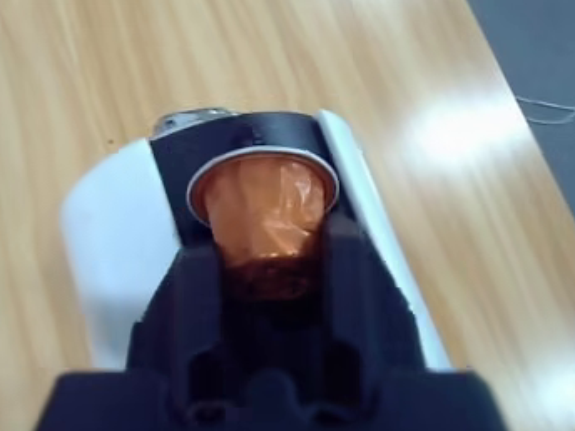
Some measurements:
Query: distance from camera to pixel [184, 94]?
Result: approximately 38.8 cm
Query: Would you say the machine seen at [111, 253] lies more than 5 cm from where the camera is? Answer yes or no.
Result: yes
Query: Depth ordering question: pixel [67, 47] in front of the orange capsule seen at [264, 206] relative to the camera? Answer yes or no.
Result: no
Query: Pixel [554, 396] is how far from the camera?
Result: approximately 38.6 cm
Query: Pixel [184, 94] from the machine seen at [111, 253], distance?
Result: approximately 28.5 cm
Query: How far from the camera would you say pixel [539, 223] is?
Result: approximately 44.4 cm
